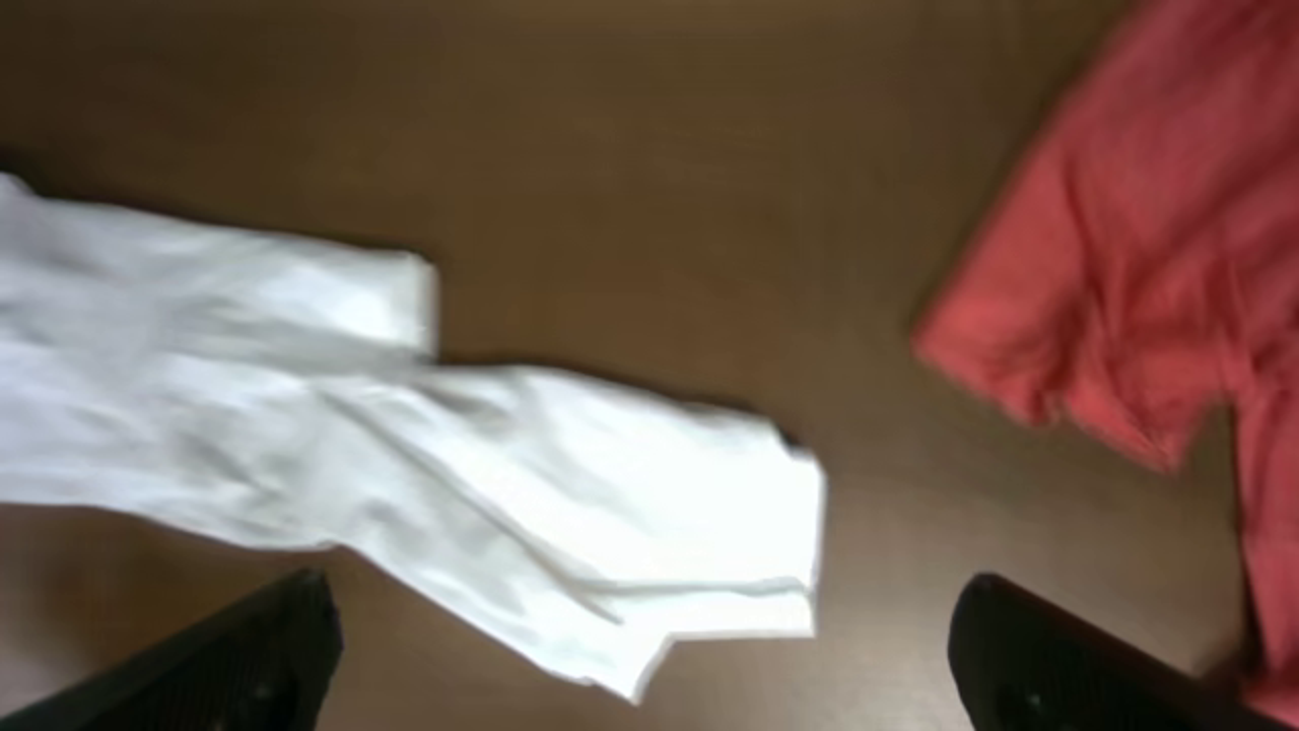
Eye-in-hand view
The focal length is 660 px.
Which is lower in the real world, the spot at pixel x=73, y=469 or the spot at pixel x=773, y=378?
spot at pixel x=773, y=378
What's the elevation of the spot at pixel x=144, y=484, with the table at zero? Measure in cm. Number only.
2.7
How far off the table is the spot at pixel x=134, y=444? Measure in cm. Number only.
2.0
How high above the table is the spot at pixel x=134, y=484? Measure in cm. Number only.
2.7
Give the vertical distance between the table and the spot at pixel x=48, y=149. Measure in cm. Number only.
0.0
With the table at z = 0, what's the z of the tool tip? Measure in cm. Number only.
27.3
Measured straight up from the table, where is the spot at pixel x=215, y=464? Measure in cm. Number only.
2.4
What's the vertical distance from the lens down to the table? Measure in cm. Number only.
37.0
